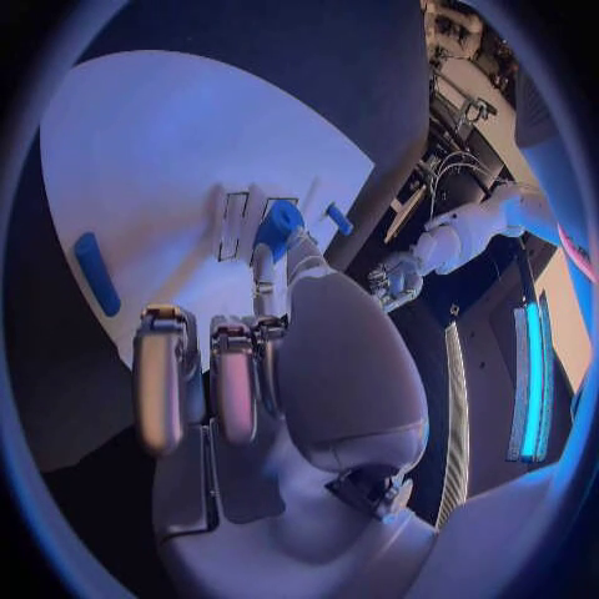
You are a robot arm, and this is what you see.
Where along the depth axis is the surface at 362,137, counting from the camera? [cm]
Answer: Approximately 18.8 cm.
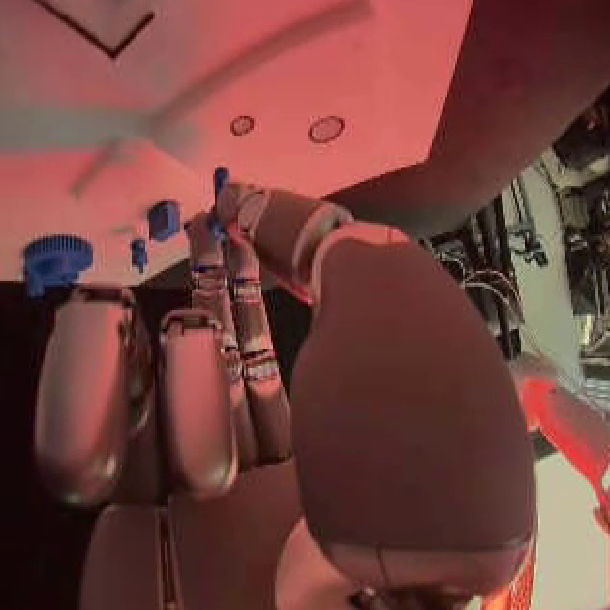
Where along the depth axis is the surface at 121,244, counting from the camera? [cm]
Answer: Approximately 19.9 cm.
